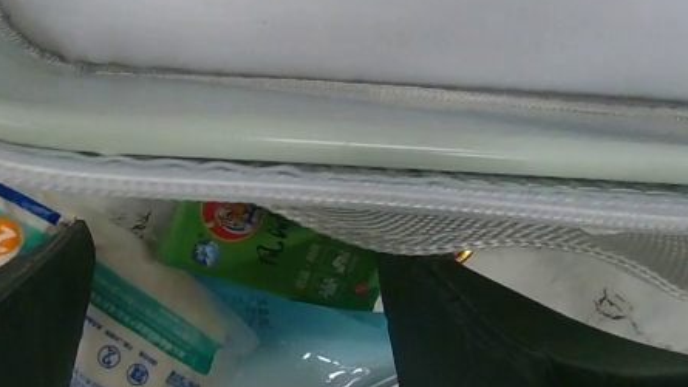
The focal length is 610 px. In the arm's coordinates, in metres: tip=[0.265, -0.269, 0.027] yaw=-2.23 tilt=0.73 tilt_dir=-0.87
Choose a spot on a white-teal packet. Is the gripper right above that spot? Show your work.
White-teal packet: pixel (126, 356)
Going straight down, the gripper lands at: (234, 237)
Gap right in the picture ≈ -0.028 m
Gap up in the picture ≈ -0.029 m
Picture right, in the arm's axes = (cos(yaw), sin(yaw)) = (cos(-2.23), sin(-2.23)) = (-0.612, -0.790)
Picture up, in the arm's axes = (-sin(yaw), cos(yaw)) = (0.790, -0.612)
Move = gap right × picture right + gap up × picture up = -0.028 × (-0.612, -0.790) + (-0.029) × (0.790, -0.612) = (-0.006, 0.040) m
Target = tip + move = (0.265, -0.269) + (-0.006, 0.040) = (0.259, -0.229) m
Length of the move = √((-0.006)² + 0.040²) = 0.040 m
Lined up (within 0.02 m)? 0.040 ≥ 0.02, so no
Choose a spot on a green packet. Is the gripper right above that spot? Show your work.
Green packet: pixel (263, 254)
Going straight down, the gripper lands at: (234, 237)
Gap right in the picture ≈ 0.006 m
Gap up in the picture ≈ -0.003 m
Picture right, in the arm's axes = (cos(yaw), sin(yaw)) = (cos(-2.23), sin(-2.23)) = (-0.612, -0.790)
Picture up, in the arm's axes = (-sin(yaw), cos(yaw)) = (0.790, -0.612)
Move = gap right × picture right + gap up × picture up = 0.006 × (-0.612, -0.790) + (-0.003) × (0.790, -0.612) = (-0.006, -0.003) m
Target = tip + move = (0.265, -0.269) + (-0.006, -0.003) = (0.259, -0.272) m
Length of the move = √((-0.006)² + (-0.003)²) = 0.007 m
Lined up (within 0.02 m)? 0.007 < 0.02, so yes
